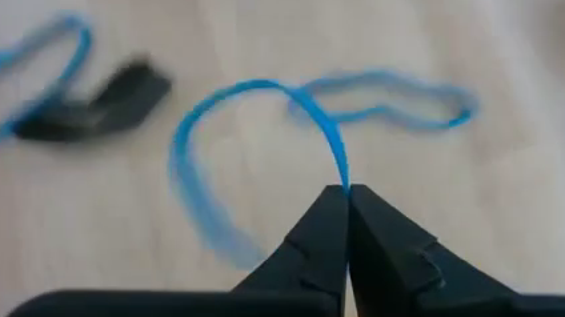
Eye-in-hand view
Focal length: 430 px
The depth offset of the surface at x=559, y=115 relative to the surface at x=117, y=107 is 2.9 centimeters.
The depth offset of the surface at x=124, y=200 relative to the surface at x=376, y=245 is 10.2 centimeters.
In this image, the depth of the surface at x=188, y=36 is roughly 18.8 centimeters.
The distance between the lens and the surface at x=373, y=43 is 19.2 centimeters.
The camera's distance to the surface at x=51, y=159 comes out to 17.9 centimeters.
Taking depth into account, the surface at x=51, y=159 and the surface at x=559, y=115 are 22.4 centimeters apart.
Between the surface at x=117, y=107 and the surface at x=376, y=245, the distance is 12.2 centimeters.
